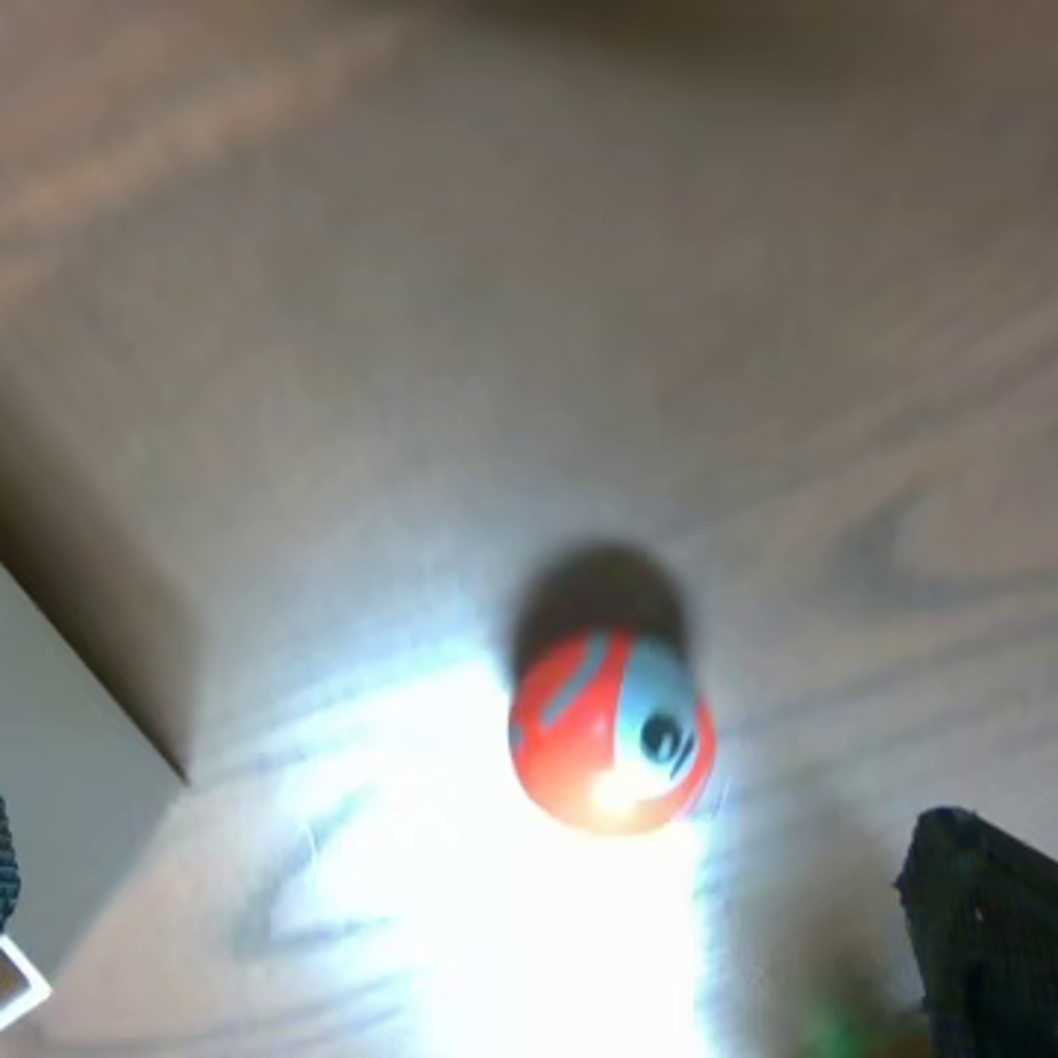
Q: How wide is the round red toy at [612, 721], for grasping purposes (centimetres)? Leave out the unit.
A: 5.5
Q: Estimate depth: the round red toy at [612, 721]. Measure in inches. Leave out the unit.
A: 9.9
